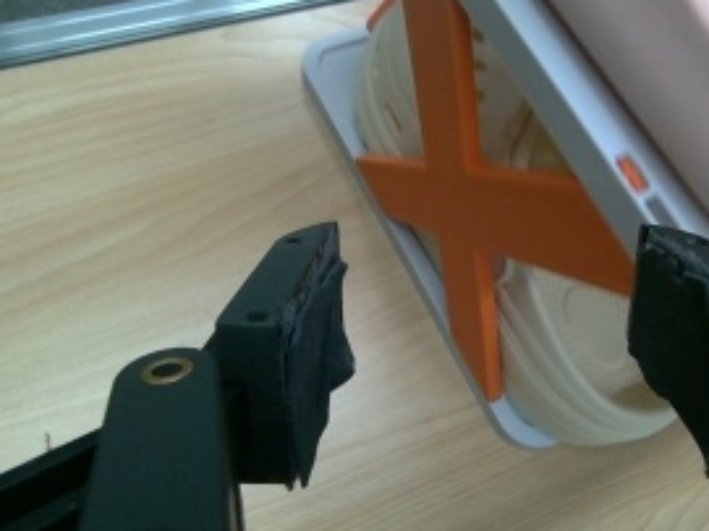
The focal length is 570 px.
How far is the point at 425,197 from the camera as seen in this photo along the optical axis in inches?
9.26

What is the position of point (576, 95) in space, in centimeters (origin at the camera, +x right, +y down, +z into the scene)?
(5.4, -4.2, 13.2)

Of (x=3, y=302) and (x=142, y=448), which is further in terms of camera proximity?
(x=3, y=302)

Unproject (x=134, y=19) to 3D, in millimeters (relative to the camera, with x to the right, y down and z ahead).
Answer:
(-422, -480, 1158)

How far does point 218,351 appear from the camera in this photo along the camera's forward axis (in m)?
0.08

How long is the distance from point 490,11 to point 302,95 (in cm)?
20.4

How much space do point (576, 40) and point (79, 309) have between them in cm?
24.3

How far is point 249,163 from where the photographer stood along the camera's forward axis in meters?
0.32

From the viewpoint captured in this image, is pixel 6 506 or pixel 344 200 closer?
pixel 6 506

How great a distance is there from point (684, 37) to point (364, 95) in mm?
204

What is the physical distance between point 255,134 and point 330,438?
16.8 cm

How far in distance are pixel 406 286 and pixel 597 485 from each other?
13.5 cm

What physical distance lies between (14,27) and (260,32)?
39.81 inches

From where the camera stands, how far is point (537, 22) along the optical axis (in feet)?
0.46

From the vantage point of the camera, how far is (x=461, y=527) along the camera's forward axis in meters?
0.25

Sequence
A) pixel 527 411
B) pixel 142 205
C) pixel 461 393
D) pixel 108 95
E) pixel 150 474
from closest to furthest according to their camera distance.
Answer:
pixel 150 474 → pixel 527 411 → pixel 461 393 → pixel 142 205 → pixel 108 95

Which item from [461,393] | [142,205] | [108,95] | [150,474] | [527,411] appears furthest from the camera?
[108,95]

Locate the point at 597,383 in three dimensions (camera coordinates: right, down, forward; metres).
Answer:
(0.107, 0.052, 0.237)

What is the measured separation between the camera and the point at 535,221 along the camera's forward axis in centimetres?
16.7

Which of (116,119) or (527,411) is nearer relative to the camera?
(527,411)

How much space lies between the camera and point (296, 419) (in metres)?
0.08

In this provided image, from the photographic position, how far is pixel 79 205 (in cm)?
30.0

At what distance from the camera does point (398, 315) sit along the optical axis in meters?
0.29
